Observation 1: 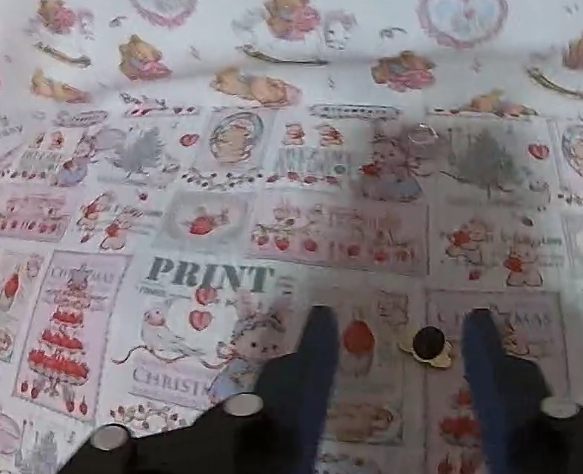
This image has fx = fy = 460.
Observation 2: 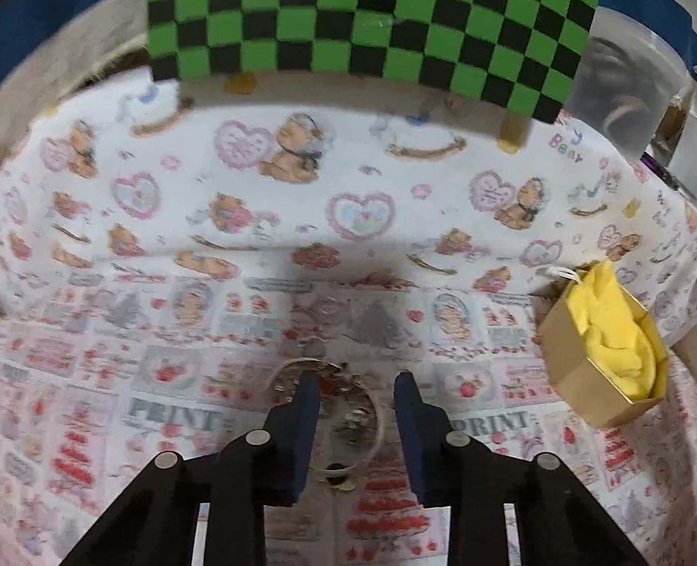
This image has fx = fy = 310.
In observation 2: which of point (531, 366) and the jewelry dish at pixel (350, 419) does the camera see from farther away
point (531, 366)

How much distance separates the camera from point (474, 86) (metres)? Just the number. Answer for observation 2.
0.095

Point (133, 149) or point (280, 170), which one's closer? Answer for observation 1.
point (280, 170)

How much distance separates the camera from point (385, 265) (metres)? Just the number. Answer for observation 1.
0.172

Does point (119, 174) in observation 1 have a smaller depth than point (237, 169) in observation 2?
no

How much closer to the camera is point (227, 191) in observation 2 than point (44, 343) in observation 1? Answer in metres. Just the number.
0.031

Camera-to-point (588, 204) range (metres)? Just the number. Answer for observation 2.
0.157

